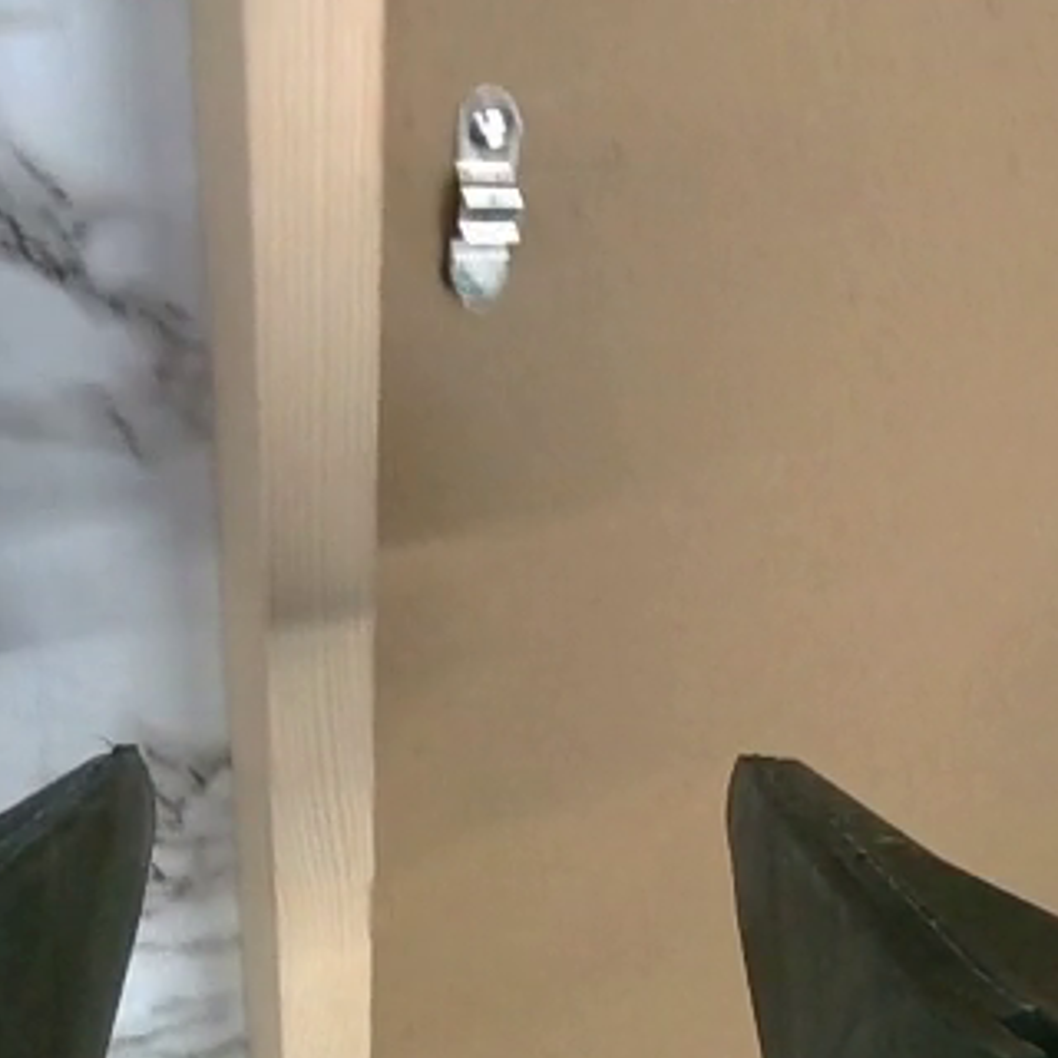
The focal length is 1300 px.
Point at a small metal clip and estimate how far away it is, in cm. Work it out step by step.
Position in the image: (490, 130)
Edges: (481, 306), (496, 88)
Span in pixels = √((496 - 481)² + (306 - 88)²) = 219 px
Physical span ≈ 2.5 cm
Depth = focal length · physical span / span in pixels = 1300 · 2.5 / 219 = 14.8 cm
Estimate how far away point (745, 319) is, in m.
0.181
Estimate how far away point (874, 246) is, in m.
0.184
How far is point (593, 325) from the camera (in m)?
0.171
